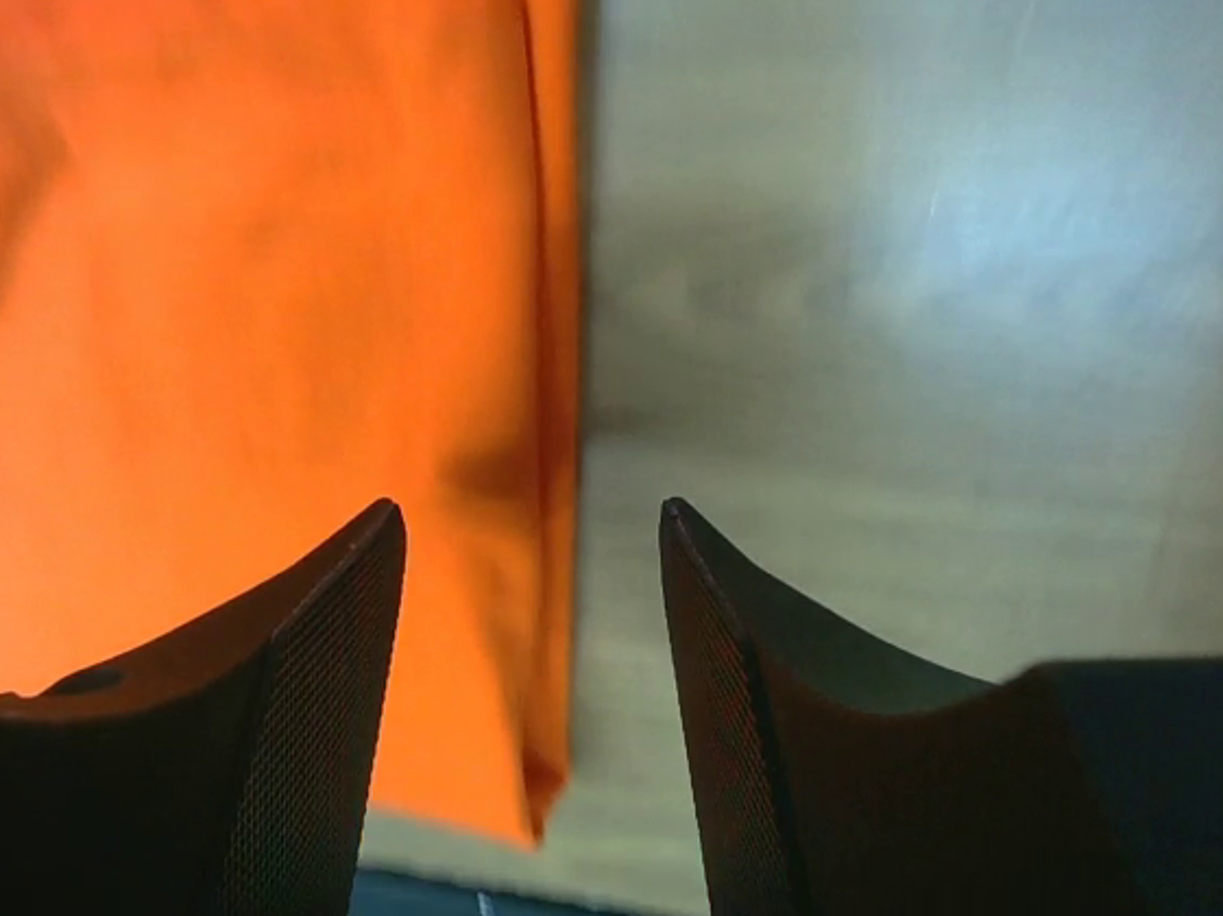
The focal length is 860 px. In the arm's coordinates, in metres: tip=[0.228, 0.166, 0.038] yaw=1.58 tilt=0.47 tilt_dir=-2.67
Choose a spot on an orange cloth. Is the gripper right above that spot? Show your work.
Orange cloth: pixel (219, 262)
Where the gripper would land: (556, 452)
Gap right in the picture: about -0.067 m
Gap up in the picture: about 0.036 m
Picture right, in the arm's axes = (cos(yaw), sin(yaw)) = (cos(1.58), sin(1.58)) = (-0.009, 1.000)
Picture up, in the arm's axes = (-sin(yaw), cos(yaw)) = (-1.000, -0.009)
Move = gap right * picture right + gap up * picture up = -0.067 * (-0.009, 1.000) + 0.036 * (-1.000, -0.009) = (-0.035, -0.067) m
New position = tip + move = (0.228, 0.166) + (-0.035, -0.067) = (0.193, 0.099) m
Distance to move = sqrt((-0.035)^2 + (-0.067)^2) = 0.076 m
Lined up (within 0.02 m)? 0.076 >= 0.02, so no
